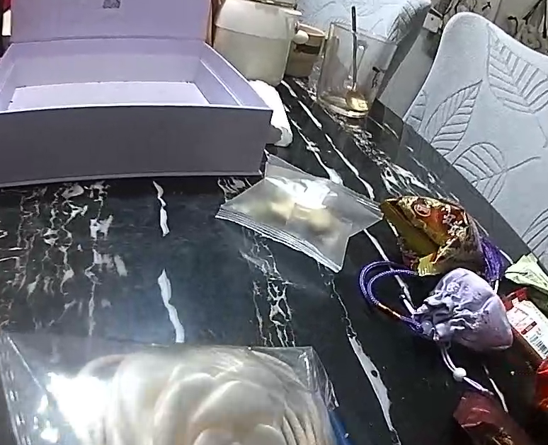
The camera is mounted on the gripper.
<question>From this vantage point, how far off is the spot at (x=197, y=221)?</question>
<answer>About 28.1 cm.</answer>
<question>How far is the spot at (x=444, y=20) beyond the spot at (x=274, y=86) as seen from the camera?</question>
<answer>About 136.0 cm.</answer>
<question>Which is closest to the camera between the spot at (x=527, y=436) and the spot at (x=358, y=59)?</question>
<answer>The spot at (x=527, y=436).</answer>
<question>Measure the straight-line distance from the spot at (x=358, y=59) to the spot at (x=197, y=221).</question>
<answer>About 32.7 cm.</answer>
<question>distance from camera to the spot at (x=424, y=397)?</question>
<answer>About 20.7 cm.</answer>
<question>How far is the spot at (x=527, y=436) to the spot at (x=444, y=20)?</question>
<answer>About 217.9 cm.</answer>
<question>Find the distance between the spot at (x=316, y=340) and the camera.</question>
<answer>About 22.2 cm.</answer>
